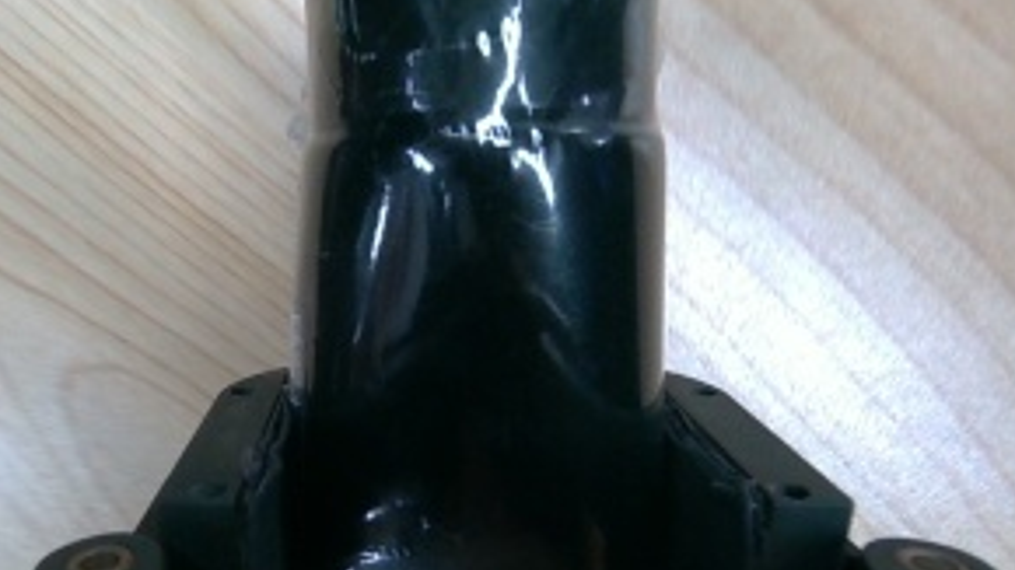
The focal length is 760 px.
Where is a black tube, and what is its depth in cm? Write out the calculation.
Pixel: (477, 375)
Edges: (296, 378), (660, 387)
Span in the image = √((660 − 296)² + (387 − 378)²) = 364 px
Real span ≈ 3.9 cm
Distance = focal length × real span / span in the image = 760 × 3.9 / 364 = 8.1 cm
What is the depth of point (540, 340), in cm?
7.6
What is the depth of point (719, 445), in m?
0.080
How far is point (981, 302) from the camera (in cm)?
11.7
